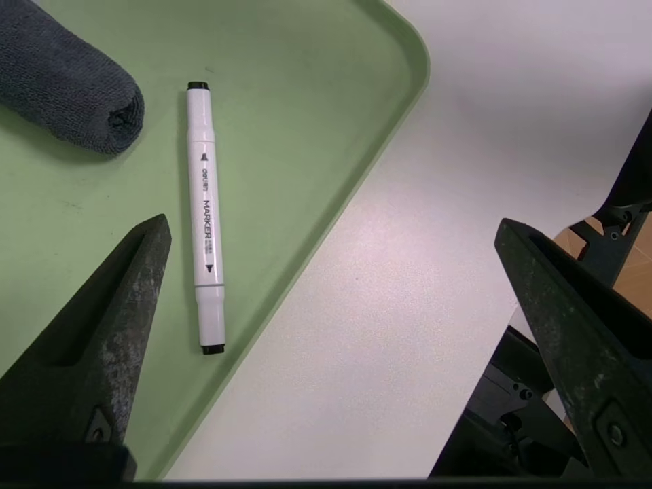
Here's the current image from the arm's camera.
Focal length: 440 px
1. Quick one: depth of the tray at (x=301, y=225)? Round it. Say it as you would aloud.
twenty-seven centimetres
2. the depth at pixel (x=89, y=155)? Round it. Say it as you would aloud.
twenty-four centimetres
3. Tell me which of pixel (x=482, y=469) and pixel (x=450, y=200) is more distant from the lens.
pixel (x=482, y=469)
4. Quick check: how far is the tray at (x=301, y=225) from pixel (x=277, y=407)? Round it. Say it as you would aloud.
eleven centimetres
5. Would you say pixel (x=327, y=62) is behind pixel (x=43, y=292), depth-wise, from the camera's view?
yes
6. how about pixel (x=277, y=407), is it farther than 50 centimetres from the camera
no
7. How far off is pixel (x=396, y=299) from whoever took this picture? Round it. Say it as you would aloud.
twenty-eight centimetres
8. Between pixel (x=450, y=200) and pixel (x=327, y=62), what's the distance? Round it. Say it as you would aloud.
twelve centimetres
